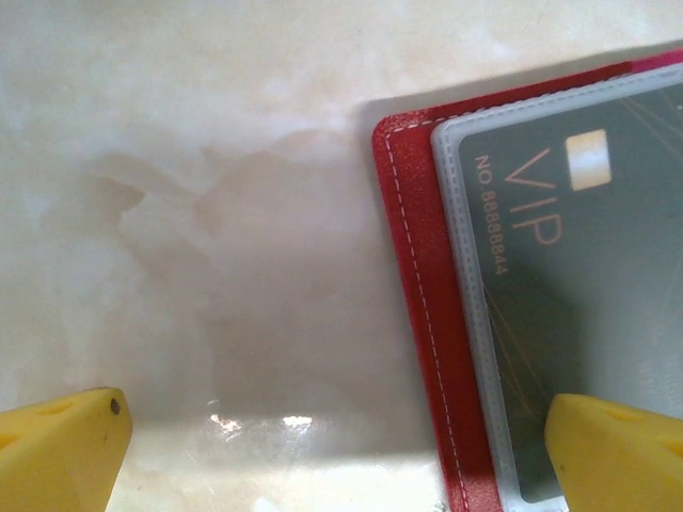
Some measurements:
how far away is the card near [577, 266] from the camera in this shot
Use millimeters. 91 mm
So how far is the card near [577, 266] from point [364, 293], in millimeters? 47 mm
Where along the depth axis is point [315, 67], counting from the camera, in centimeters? 9.2 cm
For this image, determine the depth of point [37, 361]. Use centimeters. 9.9 cm
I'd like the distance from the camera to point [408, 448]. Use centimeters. 10.5 cm
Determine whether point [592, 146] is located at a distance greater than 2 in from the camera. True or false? true
